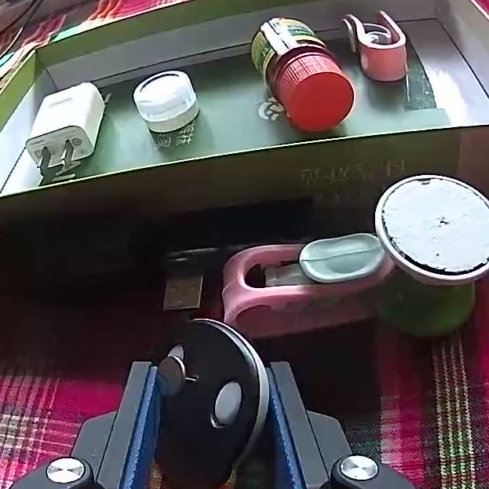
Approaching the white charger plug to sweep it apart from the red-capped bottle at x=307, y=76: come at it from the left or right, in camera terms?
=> Right.
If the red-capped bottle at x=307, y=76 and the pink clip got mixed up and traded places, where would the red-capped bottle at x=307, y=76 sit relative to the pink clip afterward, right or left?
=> Right.
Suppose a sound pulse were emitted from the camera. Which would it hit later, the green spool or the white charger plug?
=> The white charger plug.
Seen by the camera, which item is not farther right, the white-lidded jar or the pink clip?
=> The white-lidded jar.
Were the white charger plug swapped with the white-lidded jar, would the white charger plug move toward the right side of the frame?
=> Yes.
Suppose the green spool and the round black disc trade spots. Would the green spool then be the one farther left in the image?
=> Yes.
